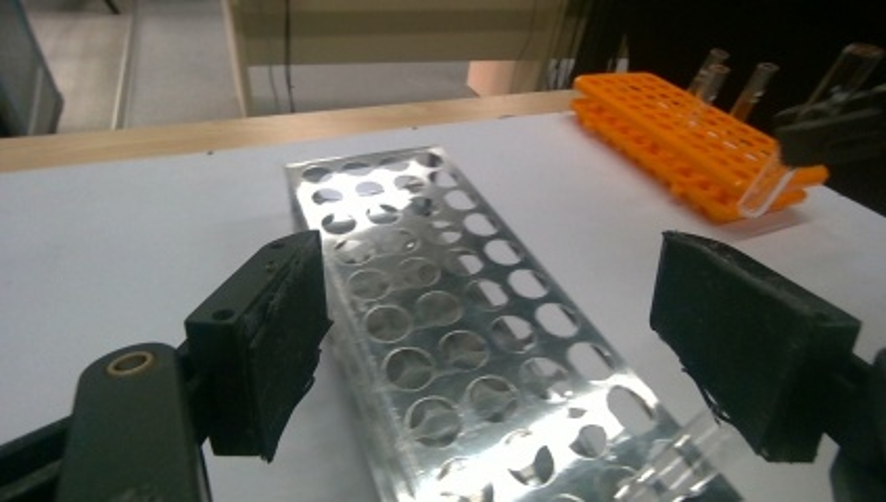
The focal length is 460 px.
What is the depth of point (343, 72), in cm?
240.8
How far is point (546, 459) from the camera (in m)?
0.151
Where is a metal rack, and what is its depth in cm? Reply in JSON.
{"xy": [439, 304], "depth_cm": 19.7}
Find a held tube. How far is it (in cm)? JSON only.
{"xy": [780, 174], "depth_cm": 25.5}
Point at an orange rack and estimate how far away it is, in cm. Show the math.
Location: (678, 134)
Edge pixels: (574, 82), (787, 206)
Apparent span = sqrt((787 - 574)^2 + (206 - 82)^2) = 246 px
Real span ≈ 25.0 cm
Distance from the camera = focal length * real span / apparent span = 460 * 25.0 / 246 = 46.7 cm
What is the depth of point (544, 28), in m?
1.700
